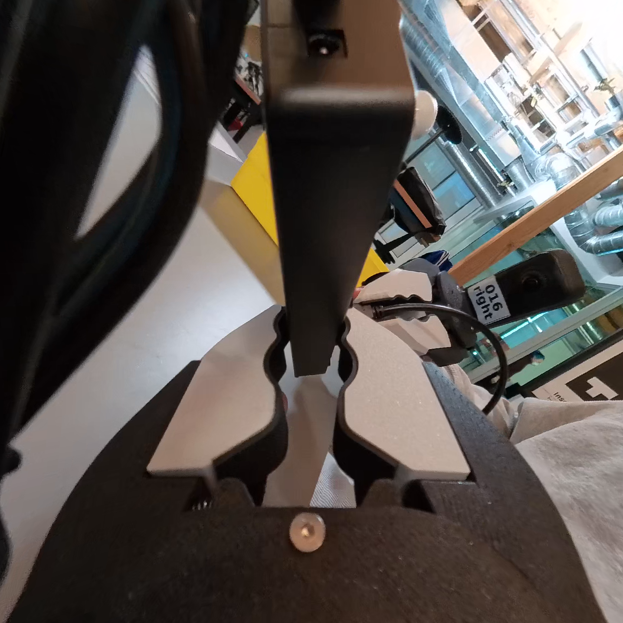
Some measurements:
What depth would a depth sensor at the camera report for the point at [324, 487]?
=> 0.7 feet
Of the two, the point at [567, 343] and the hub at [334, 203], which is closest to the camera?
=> the hub at [334, 203]
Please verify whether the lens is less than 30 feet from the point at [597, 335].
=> yes
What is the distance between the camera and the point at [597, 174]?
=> 7.8 feet
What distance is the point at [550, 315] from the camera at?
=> 16.1 feet
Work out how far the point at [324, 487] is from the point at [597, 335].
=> 17.3 feet
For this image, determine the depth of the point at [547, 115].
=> 11.8 feet
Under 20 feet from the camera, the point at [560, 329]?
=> yes
